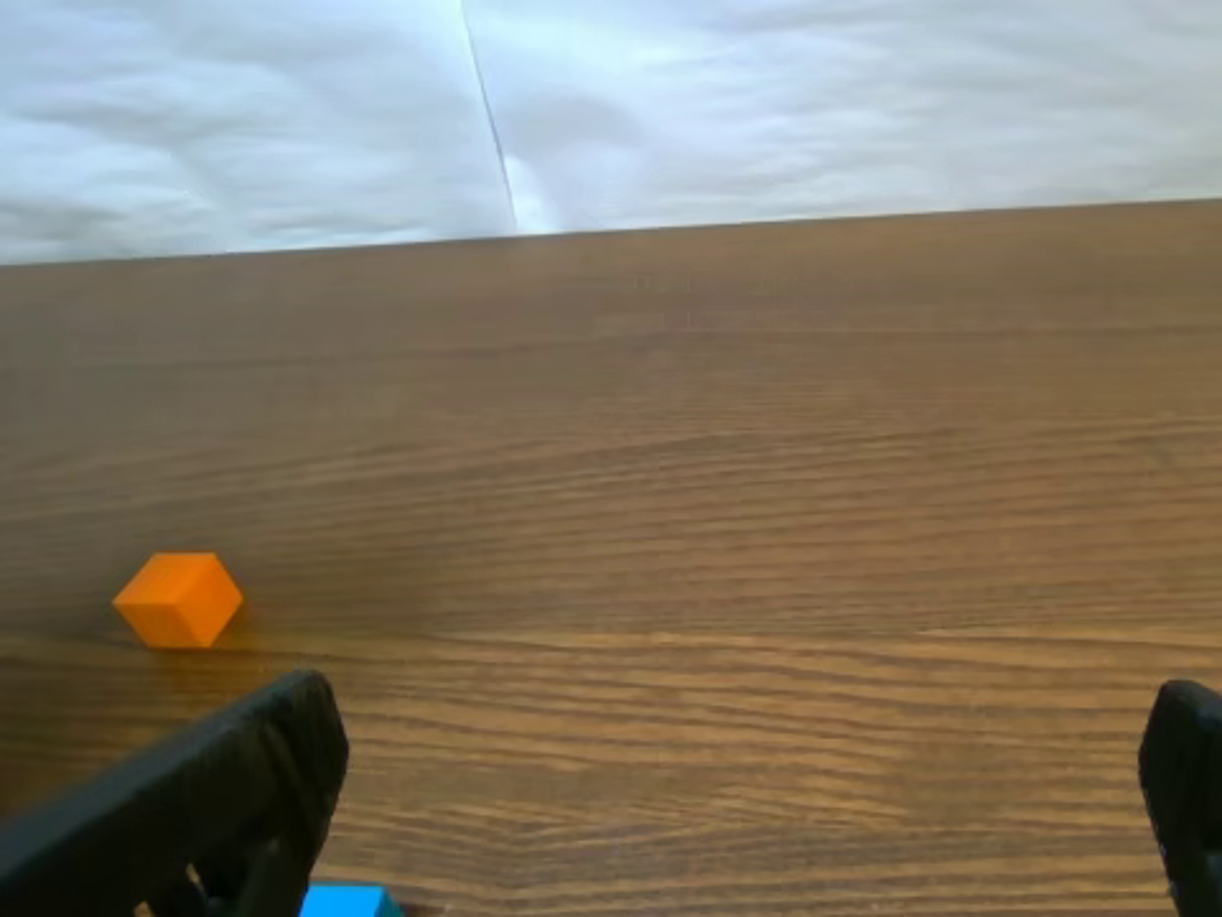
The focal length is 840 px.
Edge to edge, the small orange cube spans 0.040 m.
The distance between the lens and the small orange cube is 0.307 m.
